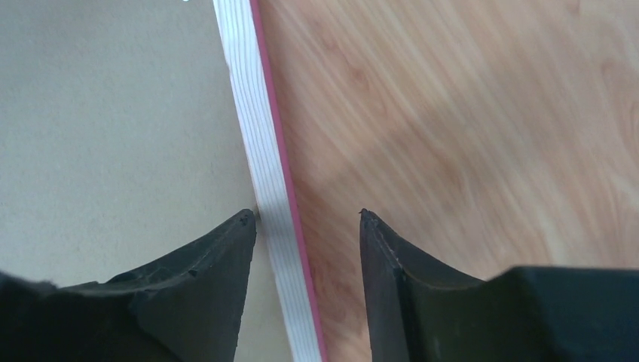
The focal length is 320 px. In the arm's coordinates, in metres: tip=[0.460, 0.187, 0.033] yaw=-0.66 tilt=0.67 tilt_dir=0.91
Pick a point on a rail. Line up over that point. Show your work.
Rail: pixel (264, 173)
Where the gripper would land: (304, 209)
Error right in the image ≈ -0.019 m
Error up in the image ≈ 0.019 m
Image right, in the arm's axes = (cos(yaw), sin(yaw)) = (cos(-0.66), sin(-0.66)) = (0.790, -0.613)
Image up, in the arm's axes = (-sin(yaw), cos(yaw)) = (0.613, 0.790)
Move = error right * image right + error up * image up = -0.019 * (0.790, -0.613) + 0.019 * (0.613, 0.790) = (-0.003, 0.027) m
Target = tip + move = (0.460, 0.187) + (-0.003, 0.027) = (0.457, 0.214) m
Length of the move = sqrt((-0.003)^2 + 0.027^2) = 0.027 m
Lined up before moving (within 0.02 m)? 0.027 >= 0.02, so no
